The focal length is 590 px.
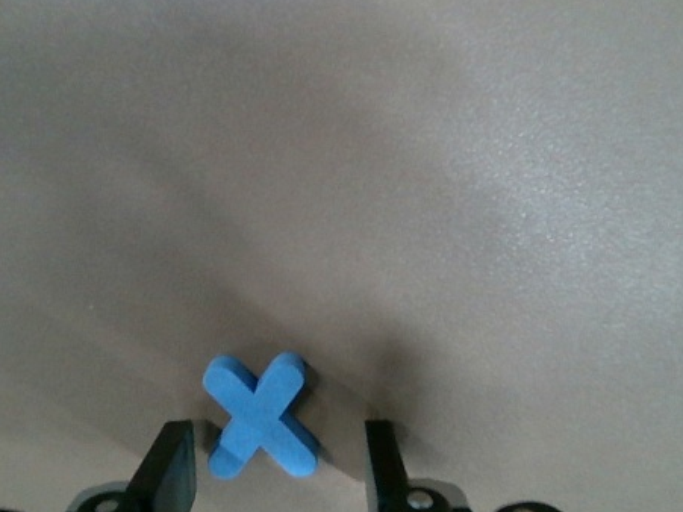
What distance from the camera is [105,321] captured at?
150 millimetres

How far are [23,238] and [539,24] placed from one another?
13.5 centimetres

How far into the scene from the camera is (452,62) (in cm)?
13.4

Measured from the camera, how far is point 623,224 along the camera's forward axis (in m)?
0.142

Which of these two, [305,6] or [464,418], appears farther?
[464,418]

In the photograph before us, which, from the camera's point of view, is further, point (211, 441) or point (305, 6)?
point (211, 441)

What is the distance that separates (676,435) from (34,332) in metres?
0.169

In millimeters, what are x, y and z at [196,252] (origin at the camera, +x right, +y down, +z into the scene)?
(-36, -1, 145)

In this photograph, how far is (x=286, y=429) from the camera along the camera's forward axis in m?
0.148

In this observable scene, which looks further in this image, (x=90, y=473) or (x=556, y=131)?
(x=90, y=473)

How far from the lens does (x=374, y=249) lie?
0.145m

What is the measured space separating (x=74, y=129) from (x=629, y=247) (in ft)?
0.450

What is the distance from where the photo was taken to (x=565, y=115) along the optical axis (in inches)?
5.38

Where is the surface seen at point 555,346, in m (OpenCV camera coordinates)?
(0.053, 0.023, 0.150)

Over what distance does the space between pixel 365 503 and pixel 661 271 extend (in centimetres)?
9.6

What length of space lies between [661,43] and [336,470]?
0.430ft

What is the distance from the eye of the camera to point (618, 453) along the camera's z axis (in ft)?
0.514

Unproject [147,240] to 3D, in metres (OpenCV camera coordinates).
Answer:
(-0.049, -0.004, 0.145)

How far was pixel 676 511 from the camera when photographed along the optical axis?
0.160 m

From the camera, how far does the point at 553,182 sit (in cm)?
14.0

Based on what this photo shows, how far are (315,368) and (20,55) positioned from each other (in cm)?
10.5
